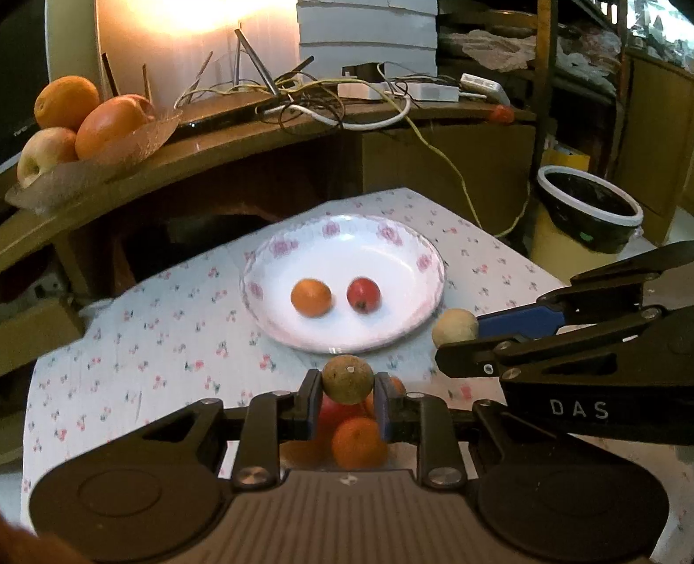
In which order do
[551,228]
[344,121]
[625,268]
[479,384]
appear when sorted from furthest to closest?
[551,228], [344,121], [479,384], [625,268]

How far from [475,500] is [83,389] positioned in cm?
34.0

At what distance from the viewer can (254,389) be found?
0.237m

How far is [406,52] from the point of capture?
2.268 feet

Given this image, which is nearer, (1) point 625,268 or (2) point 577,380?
(2) point 577,380

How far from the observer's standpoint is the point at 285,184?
1.630 ft

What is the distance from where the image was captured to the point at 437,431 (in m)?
0.079

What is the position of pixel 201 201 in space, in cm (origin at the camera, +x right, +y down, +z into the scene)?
(-19.8, -11.2, 40.7)

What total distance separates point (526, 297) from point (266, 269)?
0.860 ft

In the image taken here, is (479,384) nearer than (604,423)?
No

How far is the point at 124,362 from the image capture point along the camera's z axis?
0.257 metres

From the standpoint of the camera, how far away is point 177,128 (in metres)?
0.382

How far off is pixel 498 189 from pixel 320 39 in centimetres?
51.2

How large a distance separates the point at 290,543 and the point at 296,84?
0.617m

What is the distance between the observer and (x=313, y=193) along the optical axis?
53.3 centimetres

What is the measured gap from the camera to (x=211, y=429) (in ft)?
0.252

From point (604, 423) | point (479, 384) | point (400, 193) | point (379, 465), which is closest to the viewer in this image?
point (604, 423)

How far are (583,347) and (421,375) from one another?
161 mm

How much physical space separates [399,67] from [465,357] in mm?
613

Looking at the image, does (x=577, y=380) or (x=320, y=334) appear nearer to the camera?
(x=577, y=380)

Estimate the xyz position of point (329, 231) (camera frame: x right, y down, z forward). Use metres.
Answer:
(-0.019, -0.056, 0.358)

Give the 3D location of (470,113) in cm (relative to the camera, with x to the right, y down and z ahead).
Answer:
(21.6, -29.9, 49.4)

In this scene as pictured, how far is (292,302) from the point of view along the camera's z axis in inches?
10.91
